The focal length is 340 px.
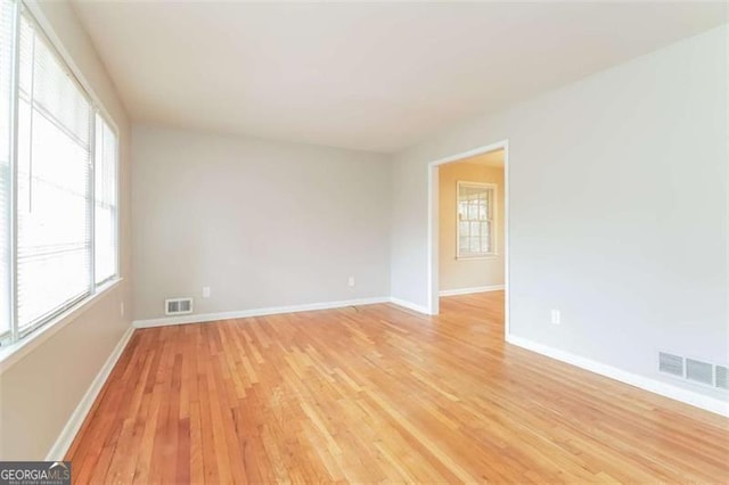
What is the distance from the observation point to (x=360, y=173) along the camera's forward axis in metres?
5.45

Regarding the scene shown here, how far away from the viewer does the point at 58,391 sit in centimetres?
174

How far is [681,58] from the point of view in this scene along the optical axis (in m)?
2.31

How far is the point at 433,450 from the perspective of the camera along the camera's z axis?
69.4 inches

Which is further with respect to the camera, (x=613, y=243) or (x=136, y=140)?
(x=136, y=140)

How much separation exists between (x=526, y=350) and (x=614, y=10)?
8.95 feet

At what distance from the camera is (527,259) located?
3365 millimetres

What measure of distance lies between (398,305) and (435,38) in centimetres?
389

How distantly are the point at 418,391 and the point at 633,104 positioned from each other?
8.66 feet

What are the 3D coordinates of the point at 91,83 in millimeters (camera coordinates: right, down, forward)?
(-1888, -1100, 2375)

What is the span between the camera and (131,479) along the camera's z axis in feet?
5.08

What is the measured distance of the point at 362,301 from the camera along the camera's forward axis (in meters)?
5.47

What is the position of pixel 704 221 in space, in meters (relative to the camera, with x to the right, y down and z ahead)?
(2.20, -0.14, 2.22)

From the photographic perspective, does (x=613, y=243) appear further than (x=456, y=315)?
No

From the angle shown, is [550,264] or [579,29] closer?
[579,29]

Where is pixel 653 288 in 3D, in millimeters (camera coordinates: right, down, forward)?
(2070, 331, 2461)

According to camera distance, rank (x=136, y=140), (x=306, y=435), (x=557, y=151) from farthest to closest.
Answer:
(x=136, y=140) > (x=557, y=151) > (x=306, y=435)

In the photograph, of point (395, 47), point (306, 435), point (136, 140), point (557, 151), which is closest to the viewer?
point (306, 435)

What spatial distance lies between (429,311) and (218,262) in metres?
2.92

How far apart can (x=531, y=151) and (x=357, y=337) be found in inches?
102

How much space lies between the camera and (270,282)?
4805 mm

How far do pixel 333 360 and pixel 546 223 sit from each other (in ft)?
7.60

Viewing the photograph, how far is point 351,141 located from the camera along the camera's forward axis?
16.1ft
